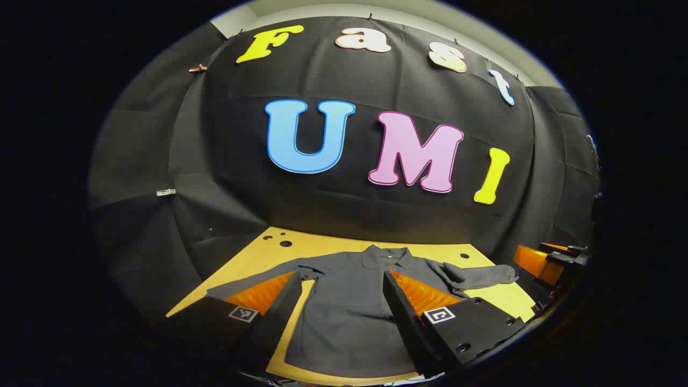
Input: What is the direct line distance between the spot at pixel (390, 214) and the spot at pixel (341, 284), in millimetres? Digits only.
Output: 377
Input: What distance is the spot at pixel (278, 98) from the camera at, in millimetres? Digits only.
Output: 519
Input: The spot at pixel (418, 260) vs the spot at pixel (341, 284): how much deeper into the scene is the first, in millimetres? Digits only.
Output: 146
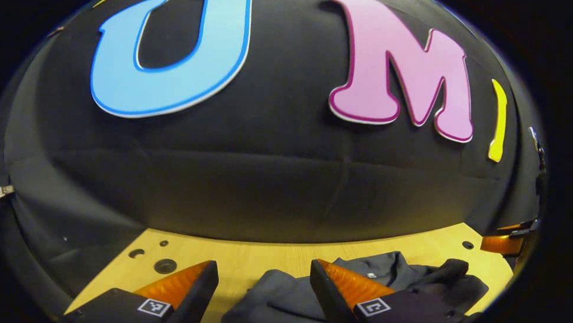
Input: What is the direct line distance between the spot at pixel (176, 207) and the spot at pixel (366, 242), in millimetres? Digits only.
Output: 462
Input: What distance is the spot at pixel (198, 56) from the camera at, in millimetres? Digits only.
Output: 201
